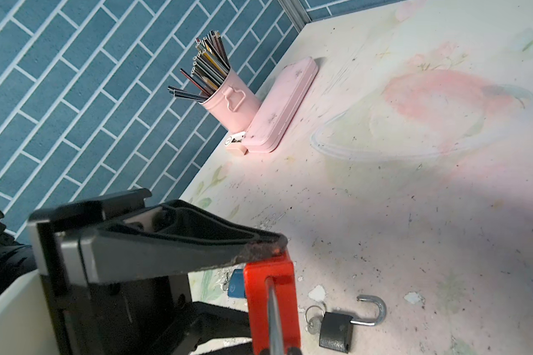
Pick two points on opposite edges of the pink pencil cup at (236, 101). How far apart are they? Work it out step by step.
Physical size: about 8.6 cm
Opposite edges: (218, 120), (249, 88)
Apparent size = sqrt((249 - 218)^2 + (120 - 88)^2) = 45 px
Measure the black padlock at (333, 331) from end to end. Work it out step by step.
Physical size: about 3.1 cm
Opposite edges: (320, 329), (352, 334)
Apparent size = sqrt((352 - 320)^2 + (334 - 329)^2) = 32 px
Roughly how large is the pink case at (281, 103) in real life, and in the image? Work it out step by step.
Physical size: about 20.6 cm
Opposite edges: (254, 151), (308, 57)
Apparent size = sqrt((308 - 254)^2 + (151 - 57)^2) = 108 px
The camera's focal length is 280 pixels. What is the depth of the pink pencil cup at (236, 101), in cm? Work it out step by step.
Depth = focal length * physical size / apparent size = 280 * 8.6 / 45 = 53.5 cm
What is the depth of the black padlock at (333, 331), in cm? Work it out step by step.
Depth = focal length * physical size / apparent size = 280 * 3.1 / 32 = 27.1 cm
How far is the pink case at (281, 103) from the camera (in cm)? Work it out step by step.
Depth = focal length * physical size / apparent size = 280 * 20.6 / 108 = 53.4 cm
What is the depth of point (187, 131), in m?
0.723
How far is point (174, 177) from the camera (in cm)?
74.2
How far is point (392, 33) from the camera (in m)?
0.472
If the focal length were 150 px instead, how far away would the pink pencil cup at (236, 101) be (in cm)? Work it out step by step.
Depth = focal length * physical size / apparent size = 150 * 8.6 / 45 = 28.7 cm
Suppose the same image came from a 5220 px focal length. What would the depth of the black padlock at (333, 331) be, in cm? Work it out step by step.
Depth = focal length * physical size / apparent size = 5220 * 3.1 / 32 = 505.7 cm
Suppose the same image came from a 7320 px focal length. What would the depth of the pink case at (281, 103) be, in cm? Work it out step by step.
Depth = focal length * physical size / apparent size = 7320 * 20.6 / 108 = 1396.2 cm
